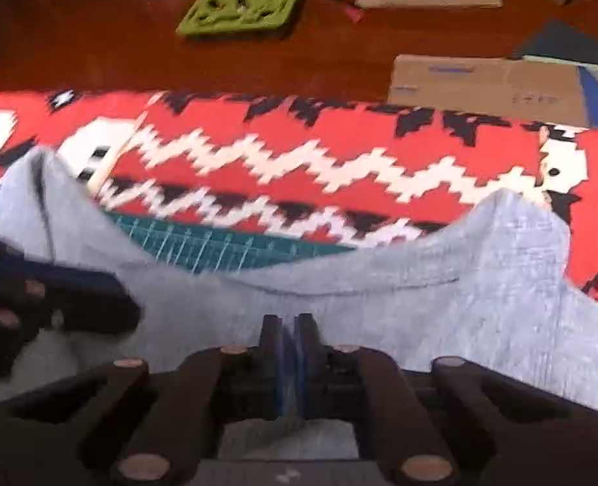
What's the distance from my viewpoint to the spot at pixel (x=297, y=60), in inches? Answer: 42.1in
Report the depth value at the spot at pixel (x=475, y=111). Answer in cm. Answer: 87.3cm
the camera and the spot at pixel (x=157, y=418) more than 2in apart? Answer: Yes
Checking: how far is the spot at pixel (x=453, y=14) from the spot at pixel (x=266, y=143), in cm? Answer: 107.1cm
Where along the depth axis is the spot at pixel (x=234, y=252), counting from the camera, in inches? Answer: 7.9in
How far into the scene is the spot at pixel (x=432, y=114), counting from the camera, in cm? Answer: 23.0cm
